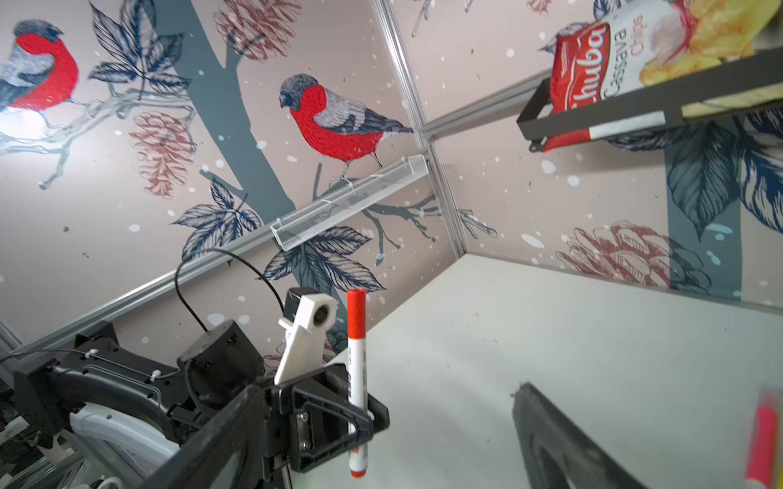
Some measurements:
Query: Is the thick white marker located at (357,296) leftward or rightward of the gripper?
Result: My answer: left.
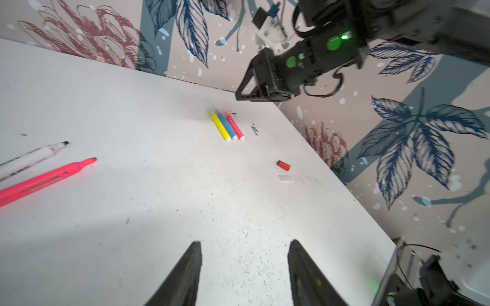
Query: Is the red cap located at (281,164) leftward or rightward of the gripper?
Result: My answer: right.
